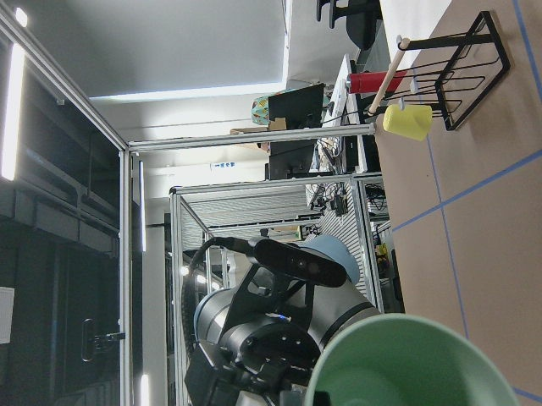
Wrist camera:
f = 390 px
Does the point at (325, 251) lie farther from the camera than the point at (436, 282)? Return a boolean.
False
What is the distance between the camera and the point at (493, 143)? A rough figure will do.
Approximately 741 millimeters
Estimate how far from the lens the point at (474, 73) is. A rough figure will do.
Approximately 776 millimeters
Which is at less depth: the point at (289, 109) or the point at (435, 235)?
The point at (435, 235)
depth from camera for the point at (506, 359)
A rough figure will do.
Approximately 768 millimeters
